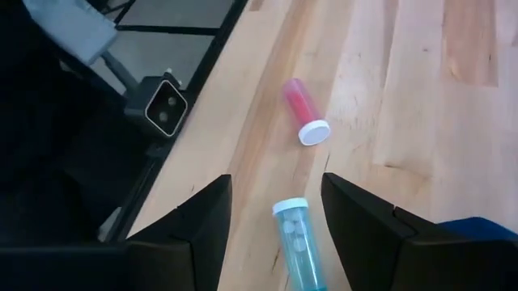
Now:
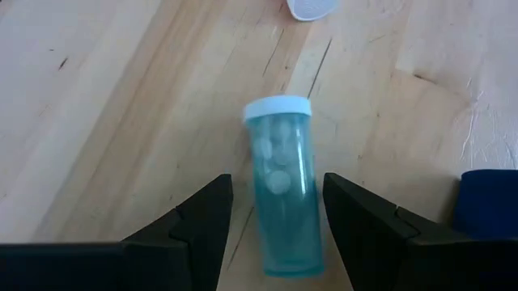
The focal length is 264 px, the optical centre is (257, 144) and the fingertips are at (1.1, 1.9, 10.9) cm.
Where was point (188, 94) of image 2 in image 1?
[252, 198]
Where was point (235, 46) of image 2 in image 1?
[275, 167]
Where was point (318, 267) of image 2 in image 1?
[324, 288]
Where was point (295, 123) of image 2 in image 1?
[298, 212]
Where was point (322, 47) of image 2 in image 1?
[324, 158]
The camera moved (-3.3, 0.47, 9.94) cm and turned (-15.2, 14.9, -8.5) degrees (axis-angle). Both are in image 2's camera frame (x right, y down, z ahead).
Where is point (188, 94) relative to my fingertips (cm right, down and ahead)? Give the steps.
Same point in image 1: (252, 198)
Lens distortion: small
With the camera's turn undone = (252, 198) rotated by (15.2, -14.9, 8.5) degrees = (179, 121)
Disparity in y = 121 - 94 = 27 px
Pixels from centre = 121 - 144 = -23 px
Depth = (focal length * move down - pixels from centre * move ahead) / disparity = (264 * 0.47 - (-23) * 9.94) / 27 = (124.08 - (-228.62)) / 27 = 352.7 / 27 = 13.1 cm
Right of the camera = (x - centre x) * depth / focal length = (188 - 257) * 13.1 / 264 = -3.4 cm
Down from the camera = (y - centre y) * depth / focal length = (94 - 144) * 13.1 / 264 = -2.5 cm
From the fingertips = (right, down, depth) - fingertips = (-3.4, -2.5, 13.1) - (1.1, 1.9, 10.9) = (-4.5, -4.4, 2.2) cm
Would closing now pinch that exact spot? no
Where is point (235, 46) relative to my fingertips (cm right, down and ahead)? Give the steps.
Same point in image 1: (275, 167)
Lens distortion: small
With the camera's turn undone = (275, 167) rotated by (15.2, -14.9, 8.5) degrees = (207, 93)
Disparity in y = 93 - 46 = 47 px
Pixels from centre = 93 - 144 = -51 px
Depth = (focal length * move down - pixels from centre * move ahead) / disparity = (264 * 0.47 - (-51) * 9.94) / 47 = (124.08 - (-506.94)) / 47 = 631.02 / 47 = 13.4 cm
Right of the camera = (x - centre x) * depth / focal length = (235 - 257) * 13.4 / 264 = -1.1 cm
Down from the camera = (y - centre y) * depth / focal length = (46 - 144) * 13.4 / 264 = -5.0 cm
From the fingertips = (right, down, depth) - fingertips = (-1.1, -5.0, 13.4) - (1.1, 1.9, 10.9) = (-2.2, -6.9, 2.5) cm
Would closing now pinch that exact spot? no
